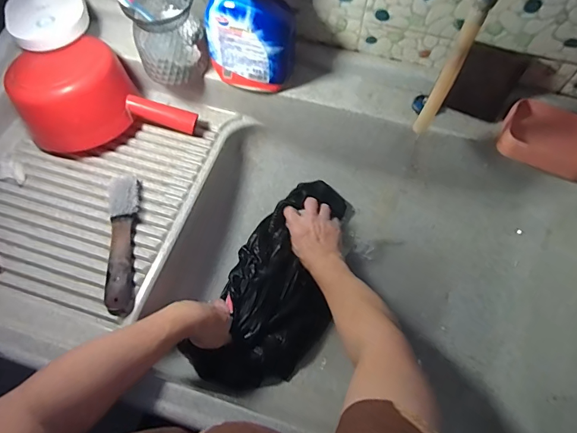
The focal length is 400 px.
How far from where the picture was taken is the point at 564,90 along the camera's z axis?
59.1 centimetres

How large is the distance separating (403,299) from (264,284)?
251 mm

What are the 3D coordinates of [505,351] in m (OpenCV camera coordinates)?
(0.329, 0.205, 0.623)

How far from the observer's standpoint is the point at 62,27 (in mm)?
614

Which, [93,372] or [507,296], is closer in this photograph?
[93,372]

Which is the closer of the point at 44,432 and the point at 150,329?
the point at 44,432

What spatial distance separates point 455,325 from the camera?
671mm

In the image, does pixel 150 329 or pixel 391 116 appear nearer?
pixel 150 329

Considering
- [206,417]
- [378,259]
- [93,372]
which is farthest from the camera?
[378,259]

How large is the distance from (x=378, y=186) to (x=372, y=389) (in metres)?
0.43

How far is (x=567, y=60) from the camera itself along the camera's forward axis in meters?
0.55

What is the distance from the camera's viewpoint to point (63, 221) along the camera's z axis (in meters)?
0.59

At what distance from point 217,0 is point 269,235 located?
371 mm

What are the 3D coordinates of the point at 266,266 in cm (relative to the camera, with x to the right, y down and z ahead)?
(-3.7, 8.3, 67.4)

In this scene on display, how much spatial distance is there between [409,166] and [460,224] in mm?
135

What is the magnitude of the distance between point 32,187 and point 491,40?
70.4cm

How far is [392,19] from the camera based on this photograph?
572mm

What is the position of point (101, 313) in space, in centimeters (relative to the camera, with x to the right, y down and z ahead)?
(-24.7, 12.7, 52.4)

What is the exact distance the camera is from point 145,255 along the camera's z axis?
0.57m

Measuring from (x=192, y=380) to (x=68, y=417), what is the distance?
0.22m

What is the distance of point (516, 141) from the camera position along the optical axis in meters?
0.56

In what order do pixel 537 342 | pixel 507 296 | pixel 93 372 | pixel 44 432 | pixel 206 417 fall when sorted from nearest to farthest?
1. pixel 44 432
2. pixel 93 372
3. pixel 206 417
4. pixel 537 342
5. pixel 507 296

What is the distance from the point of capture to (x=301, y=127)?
700mm
